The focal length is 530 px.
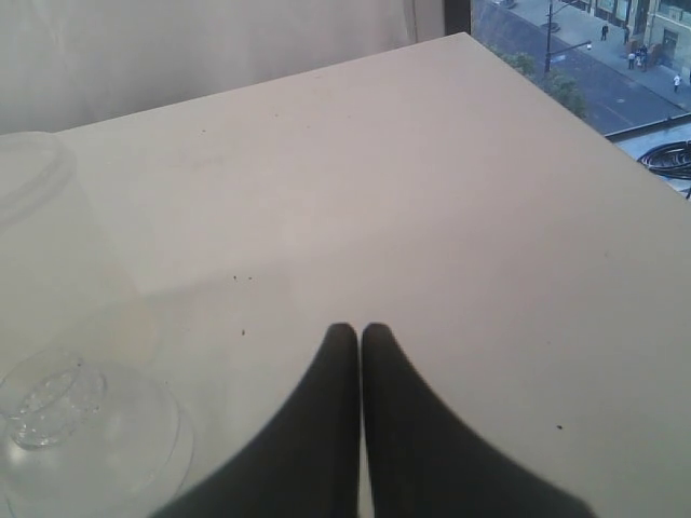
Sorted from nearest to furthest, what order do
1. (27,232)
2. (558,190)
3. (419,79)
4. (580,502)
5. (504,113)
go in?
(580,502) → (27,232) → (558,190) → (504,113) → (419,79)

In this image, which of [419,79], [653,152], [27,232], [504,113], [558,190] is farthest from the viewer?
[653,152]

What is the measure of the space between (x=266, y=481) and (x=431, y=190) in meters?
0.41

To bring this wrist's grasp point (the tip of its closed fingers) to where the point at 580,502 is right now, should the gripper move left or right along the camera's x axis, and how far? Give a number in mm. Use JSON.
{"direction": "right", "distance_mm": 105}

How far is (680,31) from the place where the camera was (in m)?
1.89

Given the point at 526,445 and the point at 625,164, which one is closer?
the point at 526,445

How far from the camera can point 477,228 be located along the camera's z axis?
0.41 metres

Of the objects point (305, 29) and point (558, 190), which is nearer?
point (558, 190)

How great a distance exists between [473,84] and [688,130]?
1.38 meters

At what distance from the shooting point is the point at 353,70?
721mm

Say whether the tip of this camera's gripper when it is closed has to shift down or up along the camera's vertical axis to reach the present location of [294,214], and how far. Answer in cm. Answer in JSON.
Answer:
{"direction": "up", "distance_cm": 5.3}

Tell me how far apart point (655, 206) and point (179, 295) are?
36.3 cm

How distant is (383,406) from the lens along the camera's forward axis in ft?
0.27

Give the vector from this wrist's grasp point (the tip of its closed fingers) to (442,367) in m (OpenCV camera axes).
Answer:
(0.056, 0.043, 0.193)

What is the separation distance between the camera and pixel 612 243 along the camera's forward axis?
377 mm

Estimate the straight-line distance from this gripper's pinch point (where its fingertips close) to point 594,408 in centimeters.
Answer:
21.2

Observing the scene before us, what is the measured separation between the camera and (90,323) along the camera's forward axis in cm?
34.6

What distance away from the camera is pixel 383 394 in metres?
0.09

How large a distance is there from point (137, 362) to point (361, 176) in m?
0.25

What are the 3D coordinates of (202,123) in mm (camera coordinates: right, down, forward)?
(-173, -138, 651)

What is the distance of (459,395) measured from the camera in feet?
0.97

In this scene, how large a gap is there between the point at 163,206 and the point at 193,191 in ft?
0.11

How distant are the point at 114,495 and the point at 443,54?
638mm

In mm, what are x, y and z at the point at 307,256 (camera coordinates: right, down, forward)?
(-29, 15, 415)

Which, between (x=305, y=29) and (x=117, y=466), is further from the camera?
(x=305, y=29)

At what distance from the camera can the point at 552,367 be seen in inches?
11.91

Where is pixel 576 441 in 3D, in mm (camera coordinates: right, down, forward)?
(115, 101, 266)
